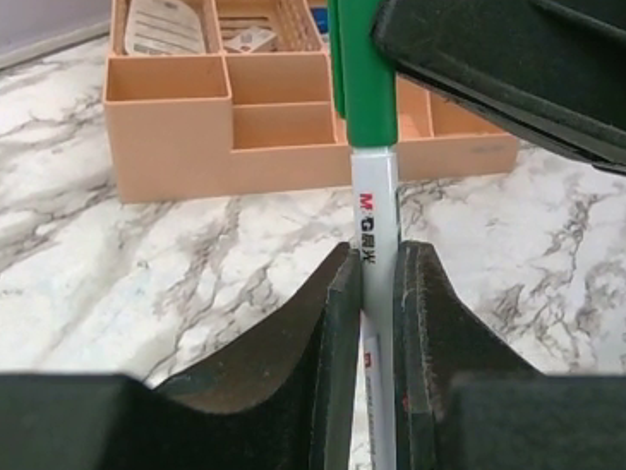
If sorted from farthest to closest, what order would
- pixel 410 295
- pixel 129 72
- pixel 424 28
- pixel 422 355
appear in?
pixel 129 72 > pixel 424 28 > pixel 410 295 > pixel 422 355

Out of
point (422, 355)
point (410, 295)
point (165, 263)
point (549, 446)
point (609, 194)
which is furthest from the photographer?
point (609, 194)

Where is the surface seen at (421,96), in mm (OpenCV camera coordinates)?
(89, -114, 545)

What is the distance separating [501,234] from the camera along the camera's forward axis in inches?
20.25

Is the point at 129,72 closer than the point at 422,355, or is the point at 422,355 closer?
the point at 422,355

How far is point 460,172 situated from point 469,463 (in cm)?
55.1

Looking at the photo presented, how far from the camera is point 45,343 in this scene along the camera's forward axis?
1.403ft

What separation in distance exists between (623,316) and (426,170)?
0.644 feet

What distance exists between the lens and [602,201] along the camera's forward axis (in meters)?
0.549

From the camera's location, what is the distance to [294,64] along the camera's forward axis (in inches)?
20.75

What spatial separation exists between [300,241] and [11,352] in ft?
0.631

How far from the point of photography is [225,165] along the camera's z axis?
1.687 ft

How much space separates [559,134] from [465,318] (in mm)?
71

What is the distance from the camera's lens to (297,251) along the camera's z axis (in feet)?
1.617

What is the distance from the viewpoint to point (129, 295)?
1.497 feet

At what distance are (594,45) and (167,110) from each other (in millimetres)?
371

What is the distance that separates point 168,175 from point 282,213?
87mm

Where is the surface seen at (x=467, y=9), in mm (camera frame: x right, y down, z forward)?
(31, -46, 132)

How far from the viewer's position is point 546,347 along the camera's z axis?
435 mm

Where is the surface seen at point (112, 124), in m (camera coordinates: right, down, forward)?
(-0.134, -0.076, 0.473)

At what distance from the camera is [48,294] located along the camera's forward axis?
45.6 cm

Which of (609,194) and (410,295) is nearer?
(410,295)

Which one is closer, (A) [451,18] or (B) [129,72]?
(A) [451,18]
